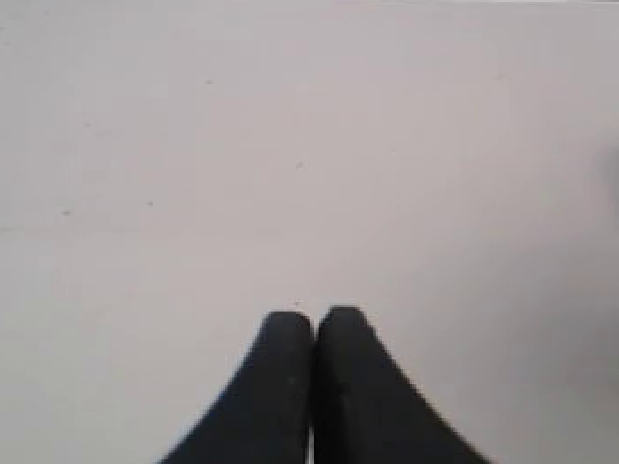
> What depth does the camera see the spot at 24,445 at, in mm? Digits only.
338
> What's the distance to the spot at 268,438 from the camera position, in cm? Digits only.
8.3
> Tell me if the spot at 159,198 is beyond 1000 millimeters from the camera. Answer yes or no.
No.
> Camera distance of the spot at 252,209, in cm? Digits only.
45.4
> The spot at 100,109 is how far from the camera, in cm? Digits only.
54.0
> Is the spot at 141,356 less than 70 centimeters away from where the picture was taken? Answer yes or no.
Yes.
